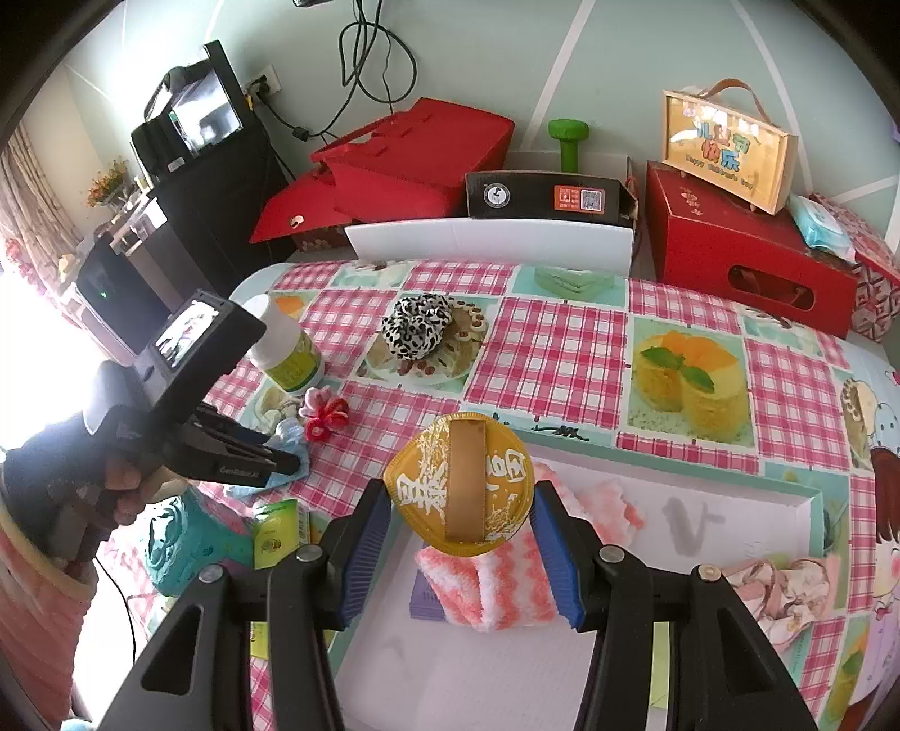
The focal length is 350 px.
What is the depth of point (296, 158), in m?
0.663
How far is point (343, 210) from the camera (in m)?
0.452
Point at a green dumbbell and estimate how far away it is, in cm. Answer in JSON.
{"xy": [570, 132], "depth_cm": 42.0}
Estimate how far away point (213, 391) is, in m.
0.363
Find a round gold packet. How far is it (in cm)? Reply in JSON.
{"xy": [460, 483], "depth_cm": 11.2}
